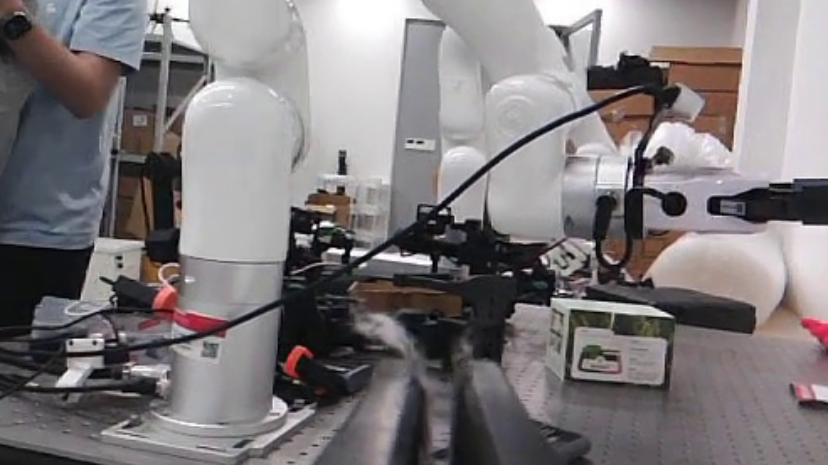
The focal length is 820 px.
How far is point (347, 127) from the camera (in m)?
5.748
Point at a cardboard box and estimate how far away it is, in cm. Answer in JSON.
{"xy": [605, 342], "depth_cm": 110.1}
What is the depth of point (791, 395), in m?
1.145
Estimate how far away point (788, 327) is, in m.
2.078
